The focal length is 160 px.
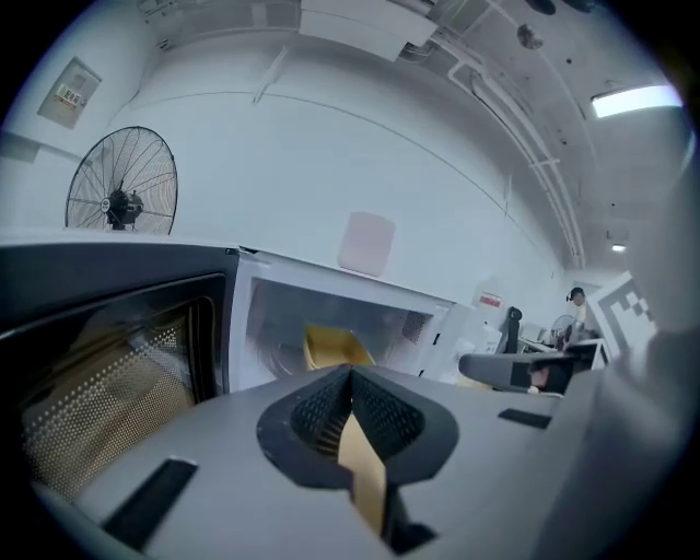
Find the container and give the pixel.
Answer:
(334, 348)

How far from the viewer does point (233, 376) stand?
0.19 meters

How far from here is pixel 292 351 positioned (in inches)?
14.61

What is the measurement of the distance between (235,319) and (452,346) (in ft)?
1.16

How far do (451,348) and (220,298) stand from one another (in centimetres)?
35.9

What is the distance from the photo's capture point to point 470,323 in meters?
0.27

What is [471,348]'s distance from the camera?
270 mm

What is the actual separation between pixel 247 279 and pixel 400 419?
0.641 ft

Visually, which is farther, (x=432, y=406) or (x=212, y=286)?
(x=212, y=286)

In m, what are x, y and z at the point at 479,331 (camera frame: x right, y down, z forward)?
(0.263, 0.102, 0.275)

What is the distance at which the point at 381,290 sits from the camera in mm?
231

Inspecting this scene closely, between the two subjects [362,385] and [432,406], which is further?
[362,385]

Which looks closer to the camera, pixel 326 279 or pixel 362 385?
pixel 362 385

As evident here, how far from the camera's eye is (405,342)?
32.9 cm

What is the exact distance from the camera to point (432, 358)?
0.30 metres

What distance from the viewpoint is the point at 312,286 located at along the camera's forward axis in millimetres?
201

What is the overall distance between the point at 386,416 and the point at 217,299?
6.46 inches

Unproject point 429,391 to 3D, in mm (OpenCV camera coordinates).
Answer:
(39, 54, 67)
